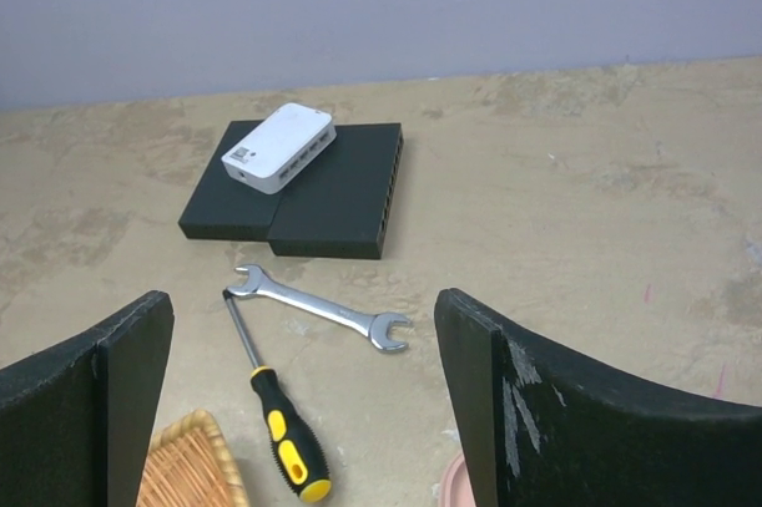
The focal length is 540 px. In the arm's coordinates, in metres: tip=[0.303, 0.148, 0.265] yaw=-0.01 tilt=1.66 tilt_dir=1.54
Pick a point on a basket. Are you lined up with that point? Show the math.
Basket: pixel (192, 477)
Where the gripper would land, going straight down: below the image
Error right in the image ≈ -0.136 m
Error up in the image ≈ 0.059 m
Image right, in the arm's axes = (cos(yaw), sin(yaw)) = (cos(-0.01), sin(-0.01)) = (1.000, -0.010)
Image up, in the arm's axes = (-sin(yaw), cos(yaw)) = (0.010, 1.000)
Move = error right × image right + error up × image up = -0.136 × (1.000, -0.010) + 0.059 × (0.010, 1.000) = (-0.135, 0.060) m
New position = tip + move = (0.303, 0.148) + (-0.135, 0.060) = (0.168, 0.208) m
Length of the move = √((-0.135)² + 0.060²) = 0.148 m
Lined up (within 0.02 m)? 0.148 ≥ 0.02, so no
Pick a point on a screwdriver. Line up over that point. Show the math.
Screwdriver: pixel (294, 444)
Where the gripper would land, going straight down: below the image
Error right in the image ≈ -0.065 m
Error up in the image ≈ 0.070 m
Image right, in the arm's axes = (cos(yaw), sin(yaw)) = (cos(-0.01), sin(-0.01)) = (1.000, -0.010)
Image up, in the arm's axes = (-sin(yaw), cos(yaw)) = (0.010, 1.000)
Move = error right × image right + error up × image up = -0.065 × (1.000, -0.010) + 0.070 × (0.010, 1.000) = (-0.064, 0.071) m
New position = tip + move = (0.303, 0.148) + (-0.064, 0.071) = (0.239, 0.219) m
Length of the move = √((-0.064)² + 0.071²) = 0.096 m
Already lined up (within 0.02 m)? 0.096 ≥ 0.02, so no
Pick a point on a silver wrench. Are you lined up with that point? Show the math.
Silver wrench: pixel (372, 325)
Where the gripper would land, going straight down: below the image
Error right in the image ≈ -0.010 m
Error up in the image ≈ 0.167 m
Image right, in the arm's axes = (cos(yaw), sin(yaw)) = (cos(-0.01), sin(-0.01)) = (1.000, -0.010)
Image up, in the arm's axes = (-sin(yaw), cos(yaw)) = (0.010, 1.000)
Move = error right × image right + error up × image up = -0.010 × (1.000, -0.010) + 0.167 × (0.010, 1.000) = (-0.008, 0.167) m
New position = tip + move = (0.303, 0.148) + (-0.008, 0.167) = (0.295, 0.315) m
Length of the move = √((-0.008)² + 0.167²) = 0.167 m
Lined up (within 0.02 m)? 0.167 ≥ 0.02, so no
